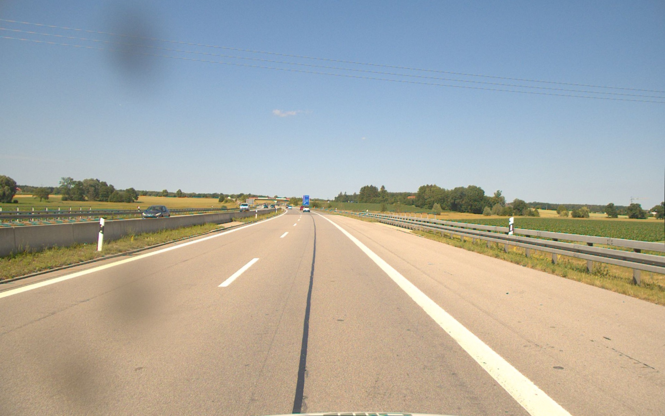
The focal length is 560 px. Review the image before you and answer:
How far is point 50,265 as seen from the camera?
13.7 m

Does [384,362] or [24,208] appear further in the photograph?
[24,208]

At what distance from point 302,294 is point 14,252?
28.8 feet

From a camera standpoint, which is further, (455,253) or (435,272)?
(455,253)

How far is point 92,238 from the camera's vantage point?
1942 centimetres

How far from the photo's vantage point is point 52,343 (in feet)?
21.0

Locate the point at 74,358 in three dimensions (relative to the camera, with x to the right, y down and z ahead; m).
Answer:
(-2.66, 1.49, 5.65)

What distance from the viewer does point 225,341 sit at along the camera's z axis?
258 inches

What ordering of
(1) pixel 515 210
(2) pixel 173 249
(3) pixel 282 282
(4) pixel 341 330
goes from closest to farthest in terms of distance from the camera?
(4) pixel 341 330 < (3) pixel 282 282 < (1) pixel 515 210 < (2) pixel 173 249

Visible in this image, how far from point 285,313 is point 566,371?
13.3 feet

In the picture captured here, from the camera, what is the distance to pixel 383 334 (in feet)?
22.2

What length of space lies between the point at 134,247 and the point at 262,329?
1470 cm

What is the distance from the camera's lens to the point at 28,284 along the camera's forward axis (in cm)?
1113

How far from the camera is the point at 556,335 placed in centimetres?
685

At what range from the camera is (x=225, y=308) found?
8.55m

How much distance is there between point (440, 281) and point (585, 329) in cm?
467

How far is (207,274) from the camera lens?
1284 centimetres

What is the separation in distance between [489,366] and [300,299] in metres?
4.46

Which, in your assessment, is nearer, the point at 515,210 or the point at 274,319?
the point at 274,319

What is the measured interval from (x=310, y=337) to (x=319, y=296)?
3.02m

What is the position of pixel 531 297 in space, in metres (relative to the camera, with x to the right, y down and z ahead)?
(3.36, 1.53, 9.71)

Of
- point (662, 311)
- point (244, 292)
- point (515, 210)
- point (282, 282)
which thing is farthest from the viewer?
point (515, 210)

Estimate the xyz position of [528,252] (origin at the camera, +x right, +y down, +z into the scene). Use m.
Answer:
(5.91, 1.41, 17.37)
